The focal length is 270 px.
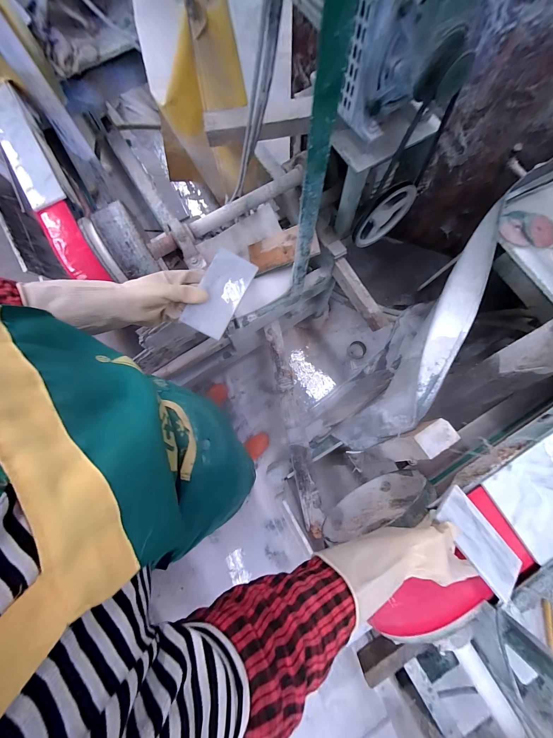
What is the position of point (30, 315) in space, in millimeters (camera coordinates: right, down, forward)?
(-231, -50, 251)

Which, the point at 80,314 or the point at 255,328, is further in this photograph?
the point at 255,328

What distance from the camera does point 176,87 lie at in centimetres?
67.3

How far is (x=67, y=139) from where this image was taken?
2.675 ft

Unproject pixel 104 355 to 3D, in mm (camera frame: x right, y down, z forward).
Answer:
(-200, -15, 311)

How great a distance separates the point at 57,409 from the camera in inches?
8.57

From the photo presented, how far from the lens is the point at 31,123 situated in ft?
2.251

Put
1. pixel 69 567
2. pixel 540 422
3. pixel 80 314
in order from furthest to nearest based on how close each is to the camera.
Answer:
pixel 540 422 → pixel 80 314 → pixel 69 567

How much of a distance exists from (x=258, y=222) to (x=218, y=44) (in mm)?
448

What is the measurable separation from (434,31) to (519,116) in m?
0.579

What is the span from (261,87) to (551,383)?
3.257 feet

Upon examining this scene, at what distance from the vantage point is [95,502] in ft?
0.607

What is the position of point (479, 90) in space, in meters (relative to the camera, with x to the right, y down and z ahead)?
(0.579, -0.793, 0.763)

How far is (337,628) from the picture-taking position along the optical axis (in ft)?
0.921

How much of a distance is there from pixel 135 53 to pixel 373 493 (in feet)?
4.877

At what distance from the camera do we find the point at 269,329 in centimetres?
103.9

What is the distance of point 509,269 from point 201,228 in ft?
2.927

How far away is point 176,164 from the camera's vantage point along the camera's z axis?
110.6 cm

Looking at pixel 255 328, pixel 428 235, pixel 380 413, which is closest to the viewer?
pixel 380 413

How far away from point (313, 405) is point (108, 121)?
1.357 m

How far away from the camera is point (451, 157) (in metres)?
0.953

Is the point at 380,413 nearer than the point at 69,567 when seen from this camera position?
No

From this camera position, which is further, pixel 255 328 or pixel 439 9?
pixel 255 328
